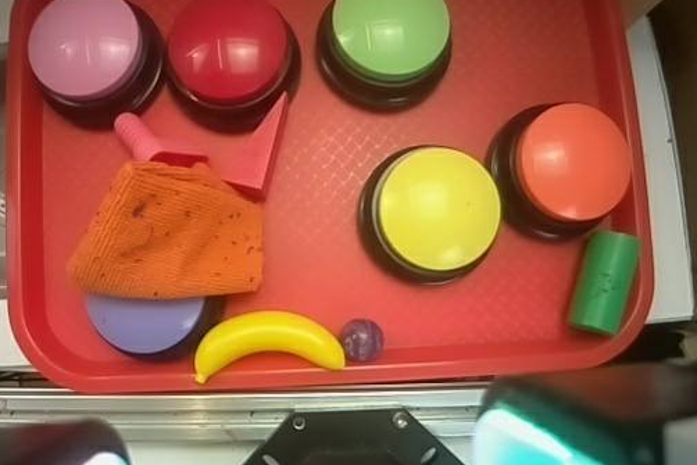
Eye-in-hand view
What would you say the width of the dark-purple ball is (centimetres)? Tell me briefly. Answer: 2.4 centimetres wide.
Find a toy banana and give the pixel. Answer: <268, 343>
Where in the image can you see a red tray? Answer: <304, 196>
